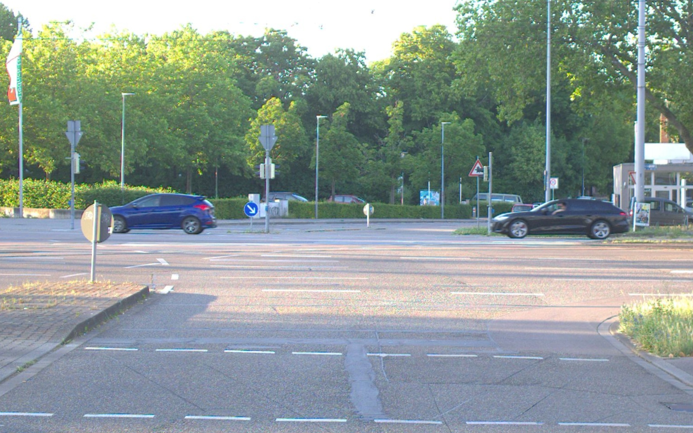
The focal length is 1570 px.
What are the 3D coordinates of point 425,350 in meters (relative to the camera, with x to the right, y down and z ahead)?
(0.84, 1.41, 16.67)

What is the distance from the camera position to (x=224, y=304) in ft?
73.4

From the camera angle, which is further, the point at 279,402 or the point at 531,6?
the point at 531,6

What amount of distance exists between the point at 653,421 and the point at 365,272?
704 inches

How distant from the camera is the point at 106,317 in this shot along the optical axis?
18.2m

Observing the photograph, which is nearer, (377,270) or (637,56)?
(377,270)

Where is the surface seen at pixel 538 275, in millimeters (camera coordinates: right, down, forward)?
(3598, 1092, 29390)

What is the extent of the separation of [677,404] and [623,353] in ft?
12.9

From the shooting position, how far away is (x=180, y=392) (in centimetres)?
1272

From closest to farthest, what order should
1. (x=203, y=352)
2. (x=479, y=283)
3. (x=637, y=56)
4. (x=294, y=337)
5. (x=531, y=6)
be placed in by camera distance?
(x=203, y=352) < (x=294, y=337) < (x=479, y=283) < (x=531, y=6) < (x=637, y=56)

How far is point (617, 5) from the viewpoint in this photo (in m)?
63.1

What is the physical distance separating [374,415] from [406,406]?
2.15 feet

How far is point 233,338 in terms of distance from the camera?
56.8 ft

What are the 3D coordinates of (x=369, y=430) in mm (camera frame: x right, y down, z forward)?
(166, 1506, 11131)

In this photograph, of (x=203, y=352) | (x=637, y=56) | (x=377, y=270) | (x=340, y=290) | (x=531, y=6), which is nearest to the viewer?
(x=203, y=352)

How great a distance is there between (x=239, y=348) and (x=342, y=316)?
13.7 ft

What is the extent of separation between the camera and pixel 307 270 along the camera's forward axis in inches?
1178

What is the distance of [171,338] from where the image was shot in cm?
1725

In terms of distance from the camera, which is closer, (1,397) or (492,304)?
(1,397)

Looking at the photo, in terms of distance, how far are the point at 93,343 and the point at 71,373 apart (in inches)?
99.7

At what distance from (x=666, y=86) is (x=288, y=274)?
160 ft

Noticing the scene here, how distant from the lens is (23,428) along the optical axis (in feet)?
35.4

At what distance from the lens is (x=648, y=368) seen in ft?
51.1
